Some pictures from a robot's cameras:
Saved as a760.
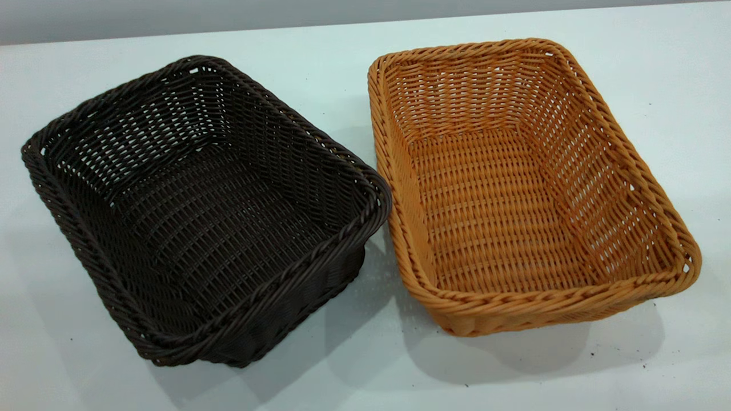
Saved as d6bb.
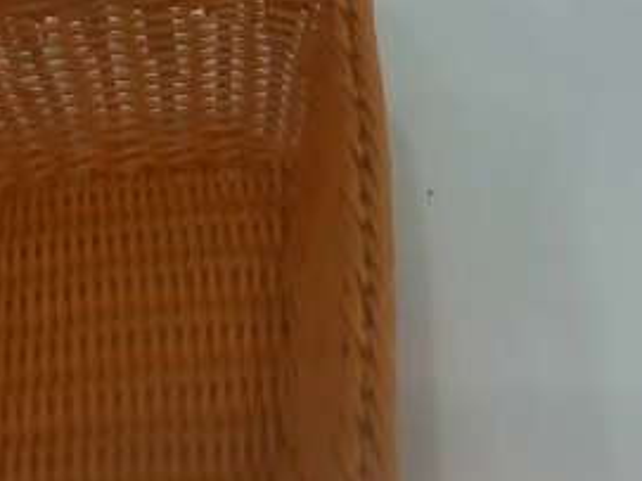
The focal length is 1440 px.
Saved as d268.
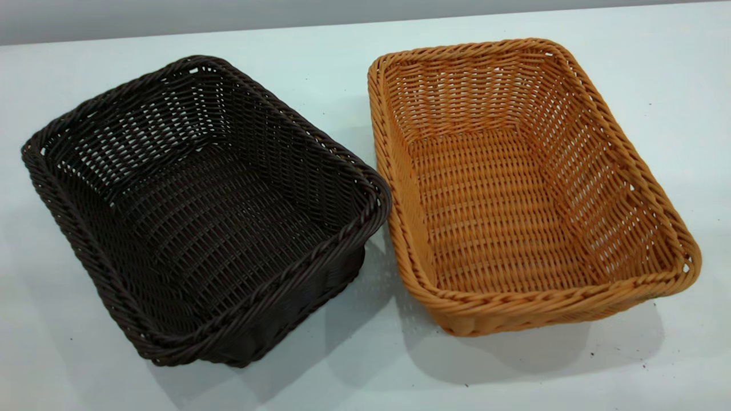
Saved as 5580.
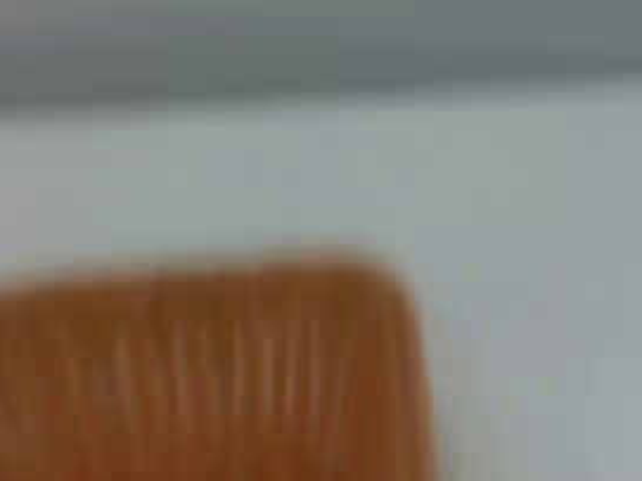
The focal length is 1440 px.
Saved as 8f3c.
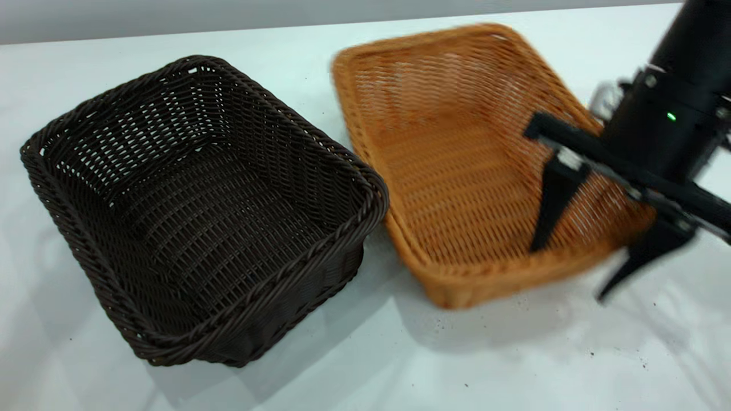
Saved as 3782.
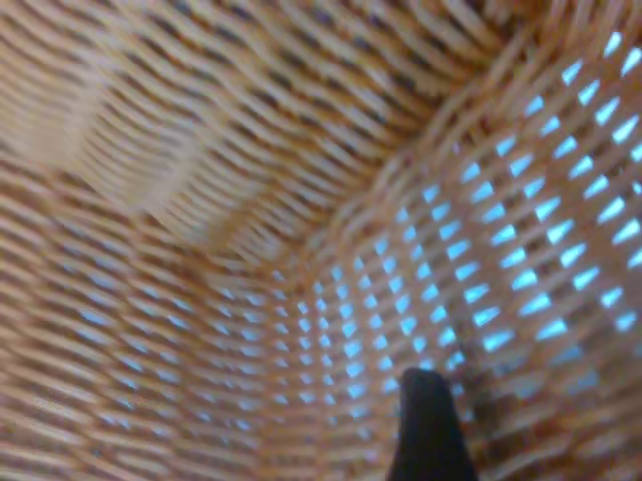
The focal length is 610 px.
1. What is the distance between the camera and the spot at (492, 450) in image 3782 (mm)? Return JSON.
{"result_mm": 109}
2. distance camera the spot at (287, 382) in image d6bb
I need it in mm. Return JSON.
{"result_mm": 514}
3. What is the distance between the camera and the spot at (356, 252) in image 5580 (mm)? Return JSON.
{"result_mm": 710}
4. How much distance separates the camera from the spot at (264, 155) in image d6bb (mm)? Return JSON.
{"result_mm": 570}
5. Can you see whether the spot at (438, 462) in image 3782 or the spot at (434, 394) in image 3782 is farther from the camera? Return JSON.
{"result": "spot at (434, 394) in image 3782"}
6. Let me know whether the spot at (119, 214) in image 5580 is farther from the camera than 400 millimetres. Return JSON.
{"result": true}
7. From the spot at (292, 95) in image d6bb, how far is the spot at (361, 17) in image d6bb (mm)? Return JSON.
{"result_mm": 60}
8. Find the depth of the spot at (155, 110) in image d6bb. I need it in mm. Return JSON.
{"result_mm": 562}
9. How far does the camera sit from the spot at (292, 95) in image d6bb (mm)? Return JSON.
{"result_mm": 549}
